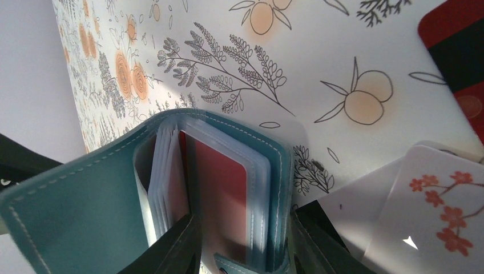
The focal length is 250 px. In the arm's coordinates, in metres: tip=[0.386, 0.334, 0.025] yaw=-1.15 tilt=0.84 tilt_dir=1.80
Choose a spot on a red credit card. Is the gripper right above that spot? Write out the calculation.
Red credit card: at (451, 27)
Spot straight below the gripper: (250, 225)
Offset right in the image ≈ 0.049 m
Offset up in the image ≈ 0.067 m
Image right, in the arm's axes = (cos(yaw), sin(yaw)) = (cos(-1.15), sin(-1.15)) = (0.408, -0.913)
Image up, in the arm's axes = (-sin(yaw), cos(yaw)) = (0.913, 0.408)
Move = offset right × image right + offset up × image up = 0.049 × (0.408, -0.913) + 0.067 × (0.913, 0.408) = (0.081, -0.017) m
New position = tip + move = (0.386, 0.334) + (0.081, -0.017) = (0.467, 0.317) m
Length of the move = √(0.081² + (-0.017)²) = 0.083 m
Lined up (within 0.02 m)? 0.083 ≥ 0.02, so no
